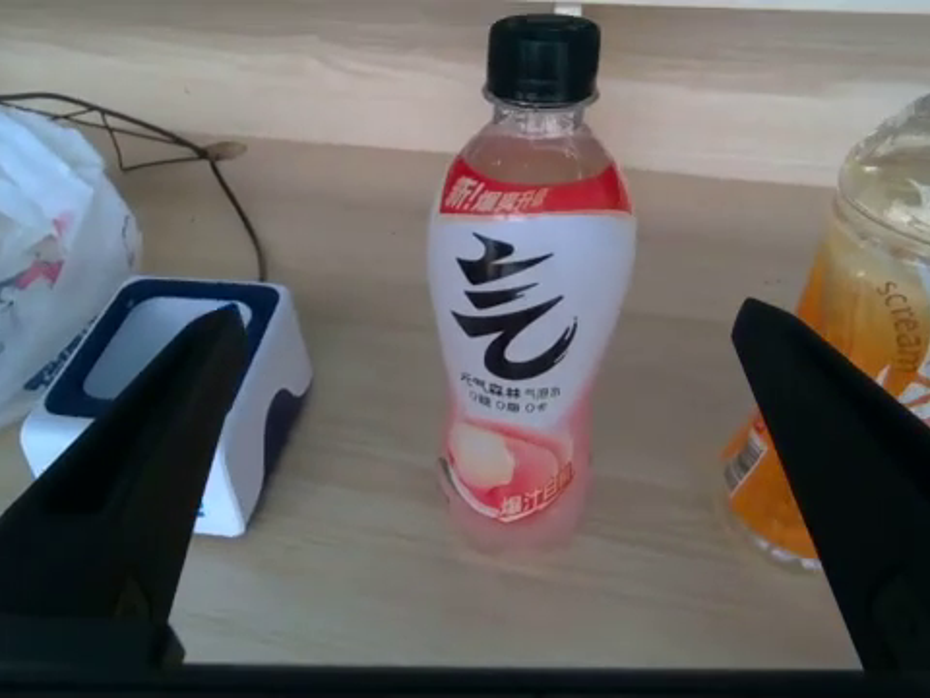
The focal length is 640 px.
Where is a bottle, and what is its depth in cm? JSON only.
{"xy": [533, 220], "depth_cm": 16.1}
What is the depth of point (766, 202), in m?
0.536
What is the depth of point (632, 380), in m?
0.374
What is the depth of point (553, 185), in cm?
16.0
